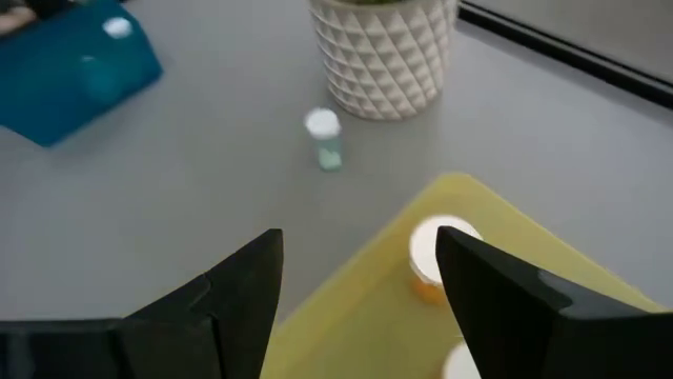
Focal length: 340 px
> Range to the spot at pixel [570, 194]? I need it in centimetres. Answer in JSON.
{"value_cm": 28.5}
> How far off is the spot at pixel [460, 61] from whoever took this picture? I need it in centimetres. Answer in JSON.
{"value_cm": 38.1}
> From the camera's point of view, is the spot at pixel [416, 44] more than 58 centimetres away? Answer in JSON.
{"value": false}
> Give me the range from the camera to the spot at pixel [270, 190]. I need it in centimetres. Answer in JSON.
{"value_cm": 33.0}
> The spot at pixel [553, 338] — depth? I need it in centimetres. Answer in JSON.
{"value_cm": 6.1}
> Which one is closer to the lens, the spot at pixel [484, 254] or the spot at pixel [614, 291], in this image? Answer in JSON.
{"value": "spot at pixel [484, 254]"}
